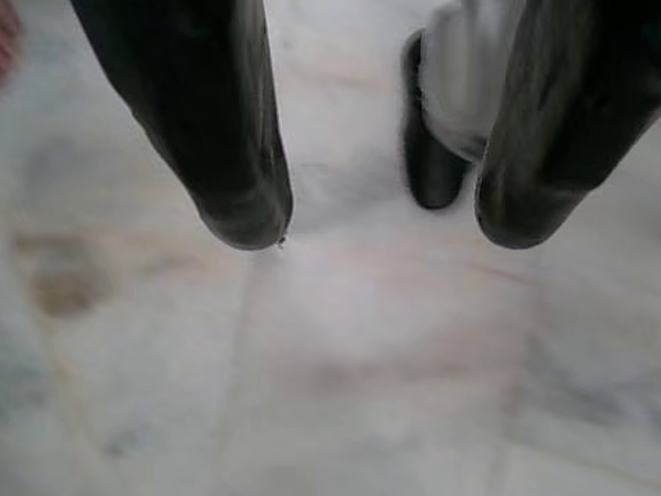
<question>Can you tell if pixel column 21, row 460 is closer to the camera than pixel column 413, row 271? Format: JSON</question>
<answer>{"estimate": false}</answer>
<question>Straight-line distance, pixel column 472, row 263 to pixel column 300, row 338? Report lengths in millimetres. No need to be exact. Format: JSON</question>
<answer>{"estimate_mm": 210}</answer>
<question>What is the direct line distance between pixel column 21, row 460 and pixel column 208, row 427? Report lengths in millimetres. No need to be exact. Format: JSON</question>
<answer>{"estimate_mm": 307}</answer>
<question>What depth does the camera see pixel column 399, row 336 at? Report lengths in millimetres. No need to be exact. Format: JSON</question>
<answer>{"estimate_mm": 617}</answer>
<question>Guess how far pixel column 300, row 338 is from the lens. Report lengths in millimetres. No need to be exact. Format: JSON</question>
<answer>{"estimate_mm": 630}</answer>
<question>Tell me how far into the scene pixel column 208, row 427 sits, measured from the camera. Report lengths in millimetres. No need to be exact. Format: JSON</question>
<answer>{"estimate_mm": 644}</answer>
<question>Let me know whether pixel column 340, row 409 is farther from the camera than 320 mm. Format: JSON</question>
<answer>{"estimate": true}</answer>
